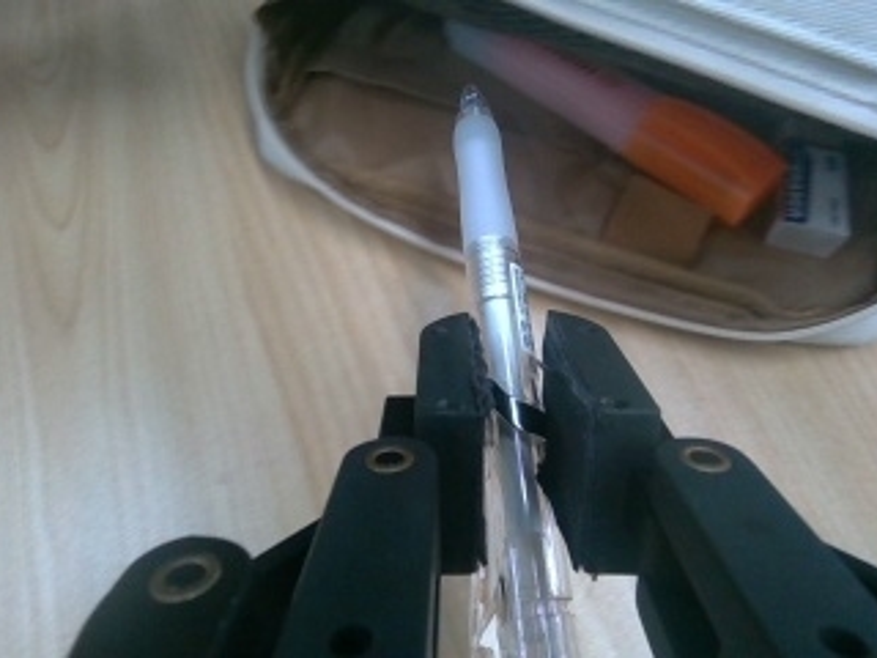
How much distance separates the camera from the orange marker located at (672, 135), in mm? ~169 mm.
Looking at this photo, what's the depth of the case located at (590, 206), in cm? ~18.4 cm.
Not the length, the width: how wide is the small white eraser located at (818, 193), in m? ~0.020 m.
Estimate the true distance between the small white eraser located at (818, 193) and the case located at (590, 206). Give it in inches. ~2.5 in.
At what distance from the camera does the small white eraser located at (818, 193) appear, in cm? ~17.0 cm.
